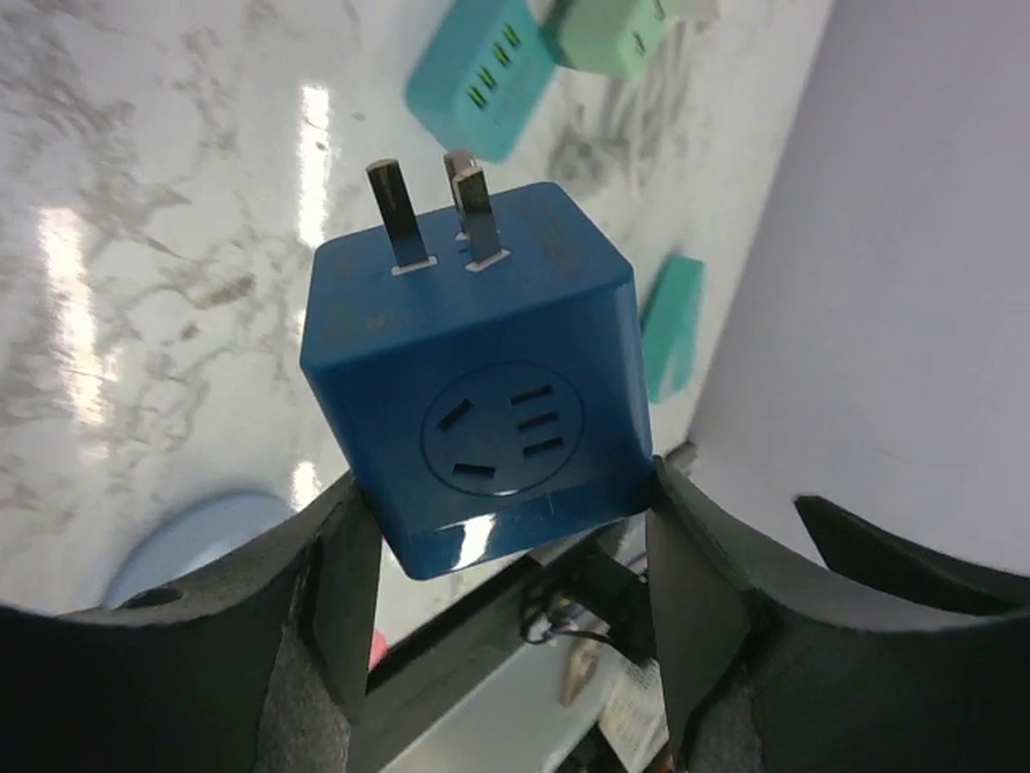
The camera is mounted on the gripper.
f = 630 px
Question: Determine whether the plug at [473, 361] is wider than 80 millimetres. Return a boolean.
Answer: False

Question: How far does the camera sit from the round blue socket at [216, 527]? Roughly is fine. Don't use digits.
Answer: Two hundred seventy-six millimetres

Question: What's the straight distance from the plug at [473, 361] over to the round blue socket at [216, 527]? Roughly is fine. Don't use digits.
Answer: Two hundred twenty-two millimetres

